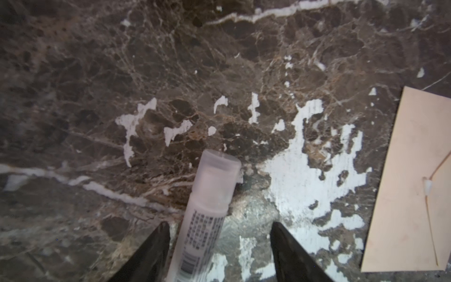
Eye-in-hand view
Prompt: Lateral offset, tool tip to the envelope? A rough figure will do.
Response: Right by 0.17 meters.

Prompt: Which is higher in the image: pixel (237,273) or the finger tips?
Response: The finger tips.

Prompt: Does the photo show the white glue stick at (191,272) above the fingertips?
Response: No.

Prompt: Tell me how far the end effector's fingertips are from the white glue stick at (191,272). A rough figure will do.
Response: 0.03 meters.

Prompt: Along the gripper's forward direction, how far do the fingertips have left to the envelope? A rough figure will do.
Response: 0.04 meters.

